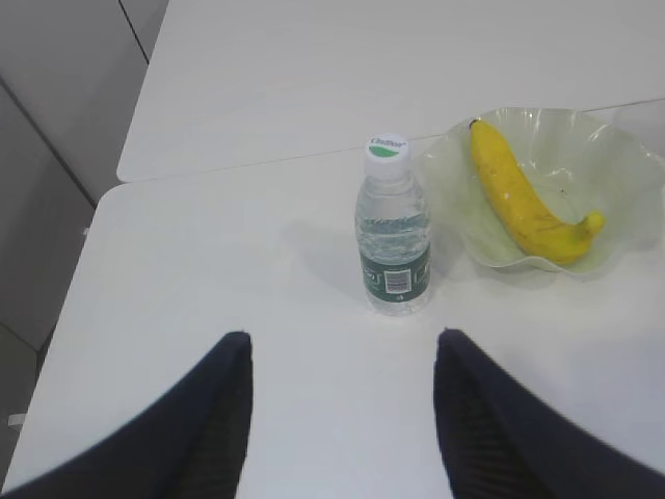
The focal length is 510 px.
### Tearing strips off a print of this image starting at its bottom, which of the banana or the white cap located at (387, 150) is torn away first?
the banana

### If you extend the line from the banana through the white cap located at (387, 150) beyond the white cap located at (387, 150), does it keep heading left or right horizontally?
left

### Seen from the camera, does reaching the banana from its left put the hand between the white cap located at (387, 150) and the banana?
yes

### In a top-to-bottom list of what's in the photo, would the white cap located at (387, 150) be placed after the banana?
no

